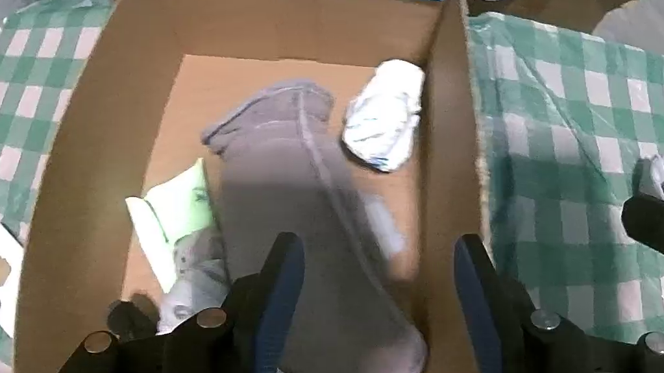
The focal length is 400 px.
Width of the white rolled cloth @ (385, 118) please. Use centimetres.
=> 5.0 cm
Give me the depth of the white rolled cloth @ (385, 118). Use centimetres.
=> 25.9 cm
How far is the long grey knitted garment @ (314, 222) from me, looking through this camera? Use centimetres.
=> 22.9 cm
